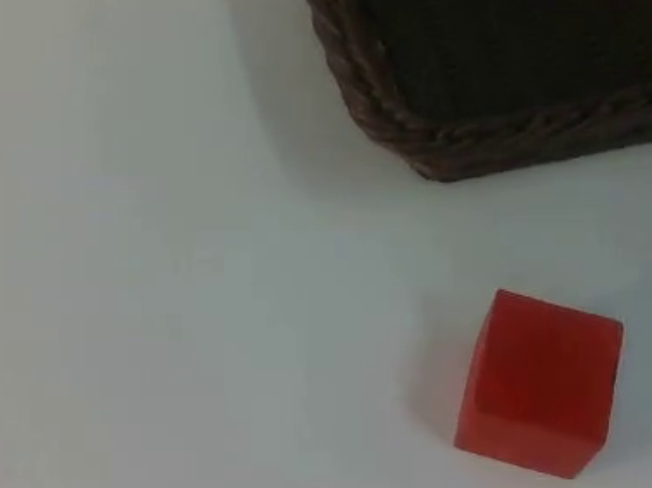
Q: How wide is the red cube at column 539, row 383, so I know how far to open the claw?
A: 2.0 in
